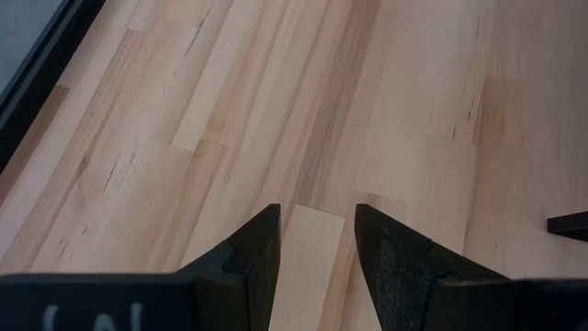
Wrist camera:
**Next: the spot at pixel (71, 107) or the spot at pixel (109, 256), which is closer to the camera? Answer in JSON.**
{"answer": "spot at pixel (109, 256)"}

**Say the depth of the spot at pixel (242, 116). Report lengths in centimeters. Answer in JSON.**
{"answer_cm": 26.8}

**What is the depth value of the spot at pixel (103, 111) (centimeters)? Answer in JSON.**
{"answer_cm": 27.3}

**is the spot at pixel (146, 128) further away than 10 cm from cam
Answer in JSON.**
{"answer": true}

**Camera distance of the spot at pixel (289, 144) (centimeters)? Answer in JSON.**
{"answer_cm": 25.9}

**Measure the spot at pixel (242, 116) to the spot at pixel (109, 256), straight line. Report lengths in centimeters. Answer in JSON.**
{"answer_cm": 15.8}

